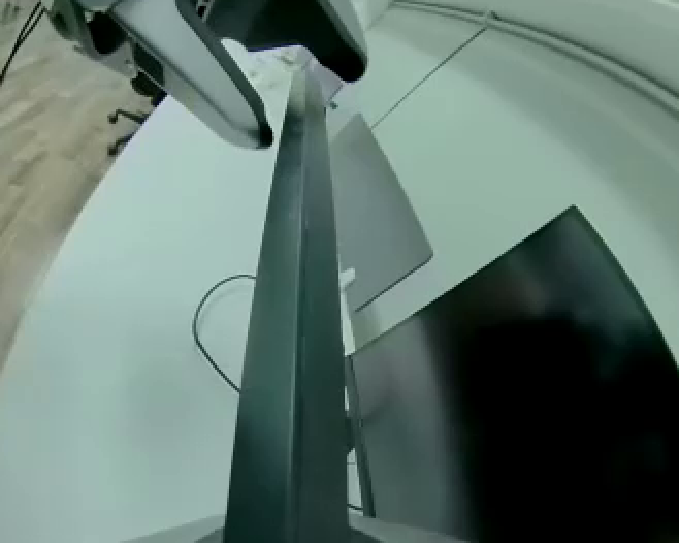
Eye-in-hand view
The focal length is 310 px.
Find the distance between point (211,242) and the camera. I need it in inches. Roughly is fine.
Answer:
Depth: 22 in.
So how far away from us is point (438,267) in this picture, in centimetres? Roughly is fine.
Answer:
It's about 96 cm away.
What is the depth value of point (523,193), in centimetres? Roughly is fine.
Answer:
About 87 cm from the camera.
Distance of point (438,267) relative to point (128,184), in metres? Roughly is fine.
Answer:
0.83 m or so.
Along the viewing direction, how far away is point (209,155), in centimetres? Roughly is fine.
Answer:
I'd estimate 75 cm.
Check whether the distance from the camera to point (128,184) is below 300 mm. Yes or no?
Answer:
No
